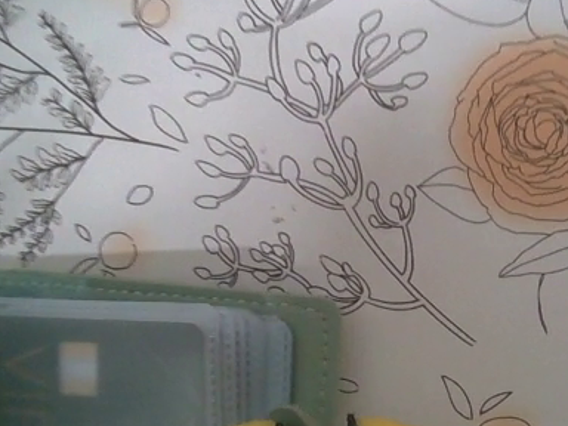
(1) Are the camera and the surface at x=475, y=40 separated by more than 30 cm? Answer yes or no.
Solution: no
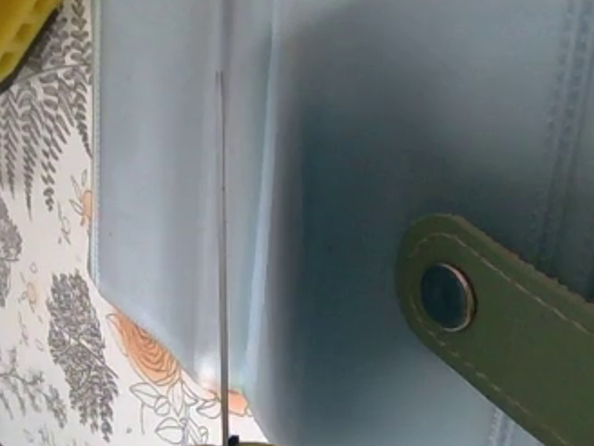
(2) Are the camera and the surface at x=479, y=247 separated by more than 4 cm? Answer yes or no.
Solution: yes
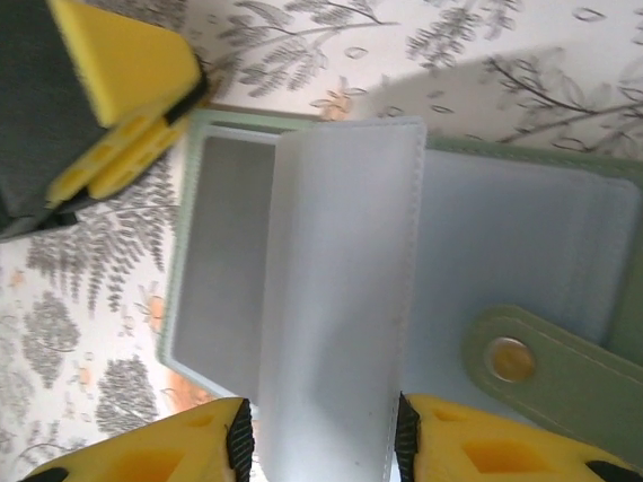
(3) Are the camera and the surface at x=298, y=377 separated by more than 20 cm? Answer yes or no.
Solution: no
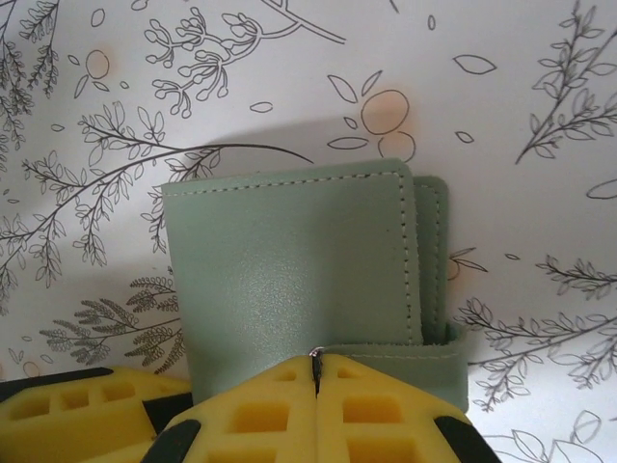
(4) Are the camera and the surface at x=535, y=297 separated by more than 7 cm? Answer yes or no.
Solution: yes
